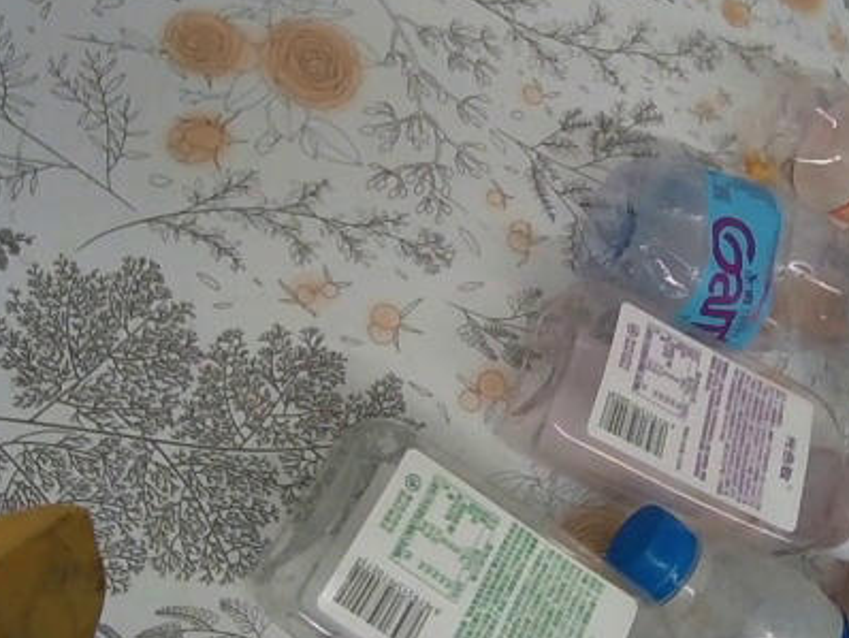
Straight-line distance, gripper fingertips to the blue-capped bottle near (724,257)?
~0.243 m
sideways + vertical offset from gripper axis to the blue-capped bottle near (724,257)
right: 0.083 m, down: 0.074 m
